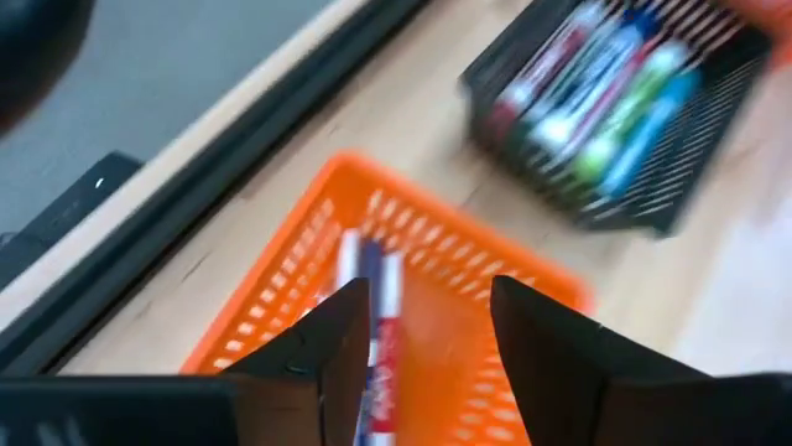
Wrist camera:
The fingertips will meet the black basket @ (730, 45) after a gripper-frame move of 175mm right, 75mm up and 148mm forward.
